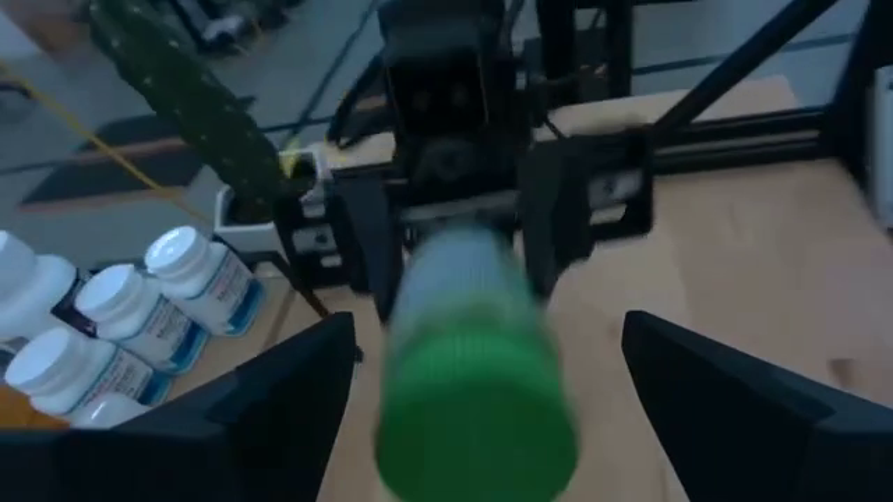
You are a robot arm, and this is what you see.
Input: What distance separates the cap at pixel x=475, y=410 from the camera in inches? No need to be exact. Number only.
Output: 3
